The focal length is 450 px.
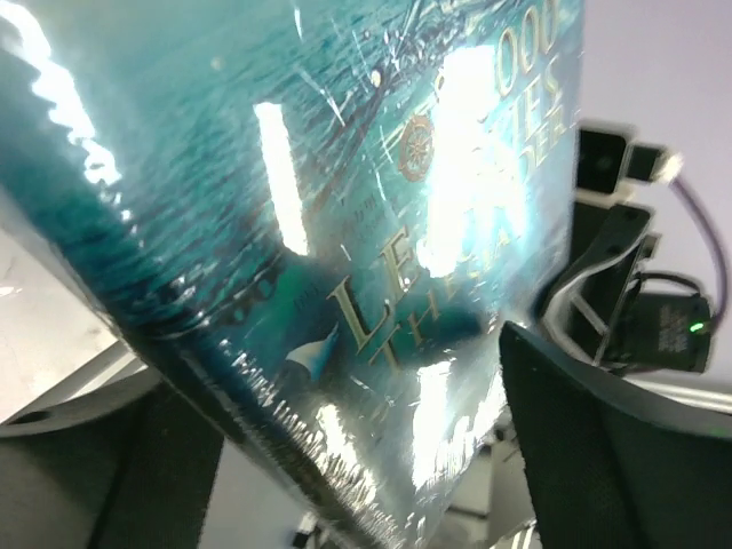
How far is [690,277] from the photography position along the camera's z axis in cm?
66.6

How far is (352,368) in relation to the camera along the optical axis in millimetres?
104

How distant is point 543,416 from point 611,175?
23.1 cm

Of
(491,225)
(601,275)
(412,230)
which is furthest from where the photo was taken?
(601,275)

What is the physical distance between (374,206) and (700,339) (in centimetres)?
29.9

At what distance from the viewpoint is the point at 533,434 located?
0.117 m

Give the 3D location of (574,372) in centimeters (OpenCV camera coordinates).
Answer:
(4.5, 2.2, 9.9)

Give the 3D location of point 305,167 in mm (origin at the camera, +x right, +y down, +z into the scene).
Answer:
(-12, -20, 81)

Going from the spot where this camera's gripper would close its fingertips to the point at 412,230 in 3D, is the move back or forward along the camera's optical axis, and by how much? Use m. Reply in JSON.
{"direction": "back", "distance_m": 0.038}

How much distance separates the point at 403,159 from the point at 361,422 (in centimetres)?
6.4

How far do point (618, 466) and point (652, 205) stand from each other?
2.244 feet

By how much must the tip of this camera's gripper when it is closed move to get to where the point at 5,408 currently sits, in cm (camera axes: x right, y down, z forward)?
(-20.0, 5.5, 9.4)

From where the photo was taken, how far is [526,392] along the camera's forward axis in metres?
0.122

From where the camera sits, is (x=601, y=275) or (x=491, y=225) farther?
(x=601, y=275)

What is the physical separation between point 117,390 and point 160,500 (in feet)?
0.083

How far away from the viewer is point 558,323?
212mm

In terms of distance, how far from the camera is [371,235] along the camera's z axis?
100 millimetres

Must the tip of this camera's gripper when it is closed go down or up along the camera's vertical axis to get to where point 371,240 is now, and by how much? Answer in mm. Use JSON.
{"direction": "up", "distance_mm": 26}

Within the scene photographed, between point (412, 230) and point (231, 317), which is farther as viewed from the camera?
point (412, 230)

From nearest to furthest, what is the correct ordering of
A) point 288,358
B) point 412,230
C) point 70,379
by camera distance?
point 288,358 < point 412,230 < point 70,379

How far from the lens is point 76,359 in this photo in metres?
0.284

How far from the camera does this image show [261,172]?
0.074 metres

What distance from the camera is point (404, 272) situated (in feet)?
0.371

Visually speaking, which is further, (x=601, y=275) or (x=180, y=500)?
(x=601, y=275)

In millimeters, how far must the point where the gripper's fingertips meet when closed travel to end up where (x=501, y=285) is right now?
51

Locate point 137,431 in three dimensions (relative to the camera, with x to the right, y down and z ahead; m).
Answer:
(-0.045, 0.030, 0.085)

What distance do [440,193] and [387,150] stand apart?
2.6 centimetres
